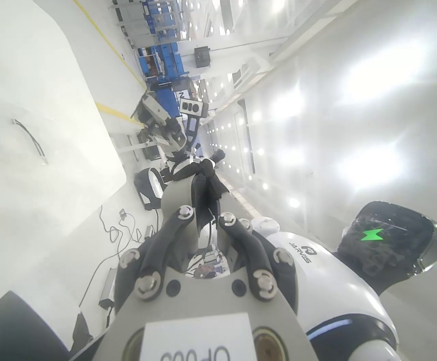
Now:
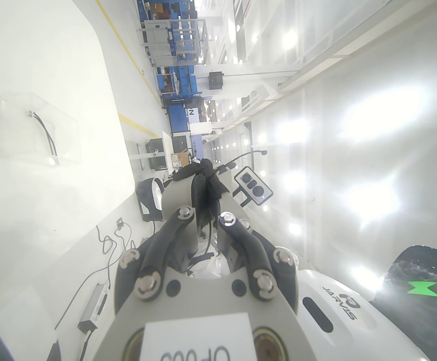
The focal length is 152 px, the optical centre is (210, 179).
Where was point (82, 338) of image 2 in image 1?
[105, 313]
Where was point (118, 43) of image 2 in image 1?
[91, 26]
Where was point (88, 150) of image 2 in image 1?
[72, 148]
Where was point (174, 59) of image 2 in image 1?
[155, 37]
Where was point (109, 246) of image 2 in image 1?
[115, 235]
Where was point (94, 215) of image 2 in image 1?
[89, 205]
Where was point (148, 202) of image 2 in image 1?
[147, 191]
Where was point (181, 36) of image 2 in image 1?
[159, 9]
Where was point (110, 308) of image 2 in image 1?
hidden
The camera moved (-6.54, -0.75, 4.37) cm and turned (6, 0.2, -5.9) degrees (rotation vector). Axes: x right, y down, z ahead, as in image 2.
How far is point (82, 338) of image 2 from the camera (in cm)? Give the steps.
Match in image 1: (105, 313)
Lens distortion: small
Corrected for the turn = (105, 313) rotated by (-6, -0.2, 5.9) degrees = (78, 331)
Shift in y = 331 − 338 = -7 px, too small to triangulate
Depth by eye ≈ 103.9 cm
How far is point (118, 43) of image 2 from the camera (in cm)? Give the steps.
Match in image 1: (91, 26)
Lens distortion: small
Corrected for the turn = (91, 26) rotated by (-6, -0.2, 5.9) degrees = (116, 45)
Shift in x = 116 − 118 = -2 px, too small to triangulate
Depth by eye ≈ 250.2 cm
